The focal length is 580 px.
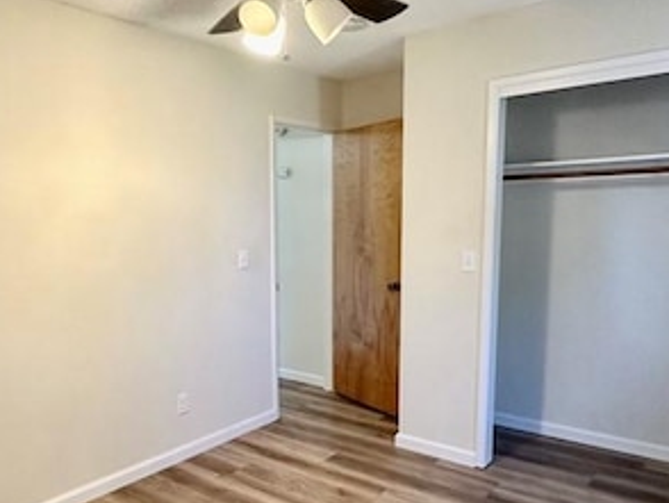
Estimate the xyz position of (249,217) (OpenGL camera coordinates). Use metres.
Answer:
(-0.57, 0.21, -3.68)

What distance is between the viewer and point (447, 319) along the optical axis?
3.44 metres

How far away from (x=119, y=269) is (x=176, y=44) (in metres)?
1.28

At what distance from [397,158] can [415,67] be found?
0.79 m

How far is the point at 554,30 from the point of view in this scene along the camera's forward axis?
10.2ft

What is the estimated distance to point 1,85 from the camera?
2340 mm

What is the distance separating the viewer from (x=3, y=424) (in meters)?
2.35

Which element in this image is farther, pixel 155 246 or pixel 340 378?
pixel 340 378

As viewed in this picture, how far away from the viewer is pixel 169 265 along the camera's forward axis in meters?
3.14

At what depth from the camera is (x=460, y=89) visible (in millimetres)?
3326

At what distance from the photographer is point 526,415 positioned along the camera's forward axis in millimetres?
4017

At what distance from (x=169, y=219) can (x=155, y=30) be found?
990 mm

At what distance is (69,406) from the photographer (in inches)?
104

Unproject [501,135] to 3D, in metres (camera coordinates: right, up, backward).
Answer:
(0.82, 0.59, -3.30)

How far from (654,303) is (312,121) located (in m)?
2.35

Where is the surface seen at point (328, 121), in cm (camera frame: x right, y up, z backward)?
(-9, 94, -442)

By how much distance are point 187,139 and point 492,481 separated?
2.47 m

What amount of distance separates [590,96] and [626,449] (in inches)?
81.0

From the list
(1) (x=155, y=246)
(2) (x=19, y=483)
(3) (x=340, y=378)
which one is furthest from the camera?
(3) (x=340, y=378)

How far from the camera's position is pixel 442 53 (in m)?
3.36

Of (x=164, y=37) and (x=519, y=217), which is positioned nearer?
(x=164, y=37)

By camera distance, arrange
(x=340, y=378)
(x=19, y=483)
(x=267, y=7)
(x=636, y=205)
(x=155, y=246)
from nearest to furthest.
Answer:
(x=267, y=7) < (x=19, y=483) < (x=155, y=246) < (x=636, y=205) < (x=340, y=378)

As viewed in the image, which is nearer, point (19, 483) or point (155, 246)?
point (19, 483)
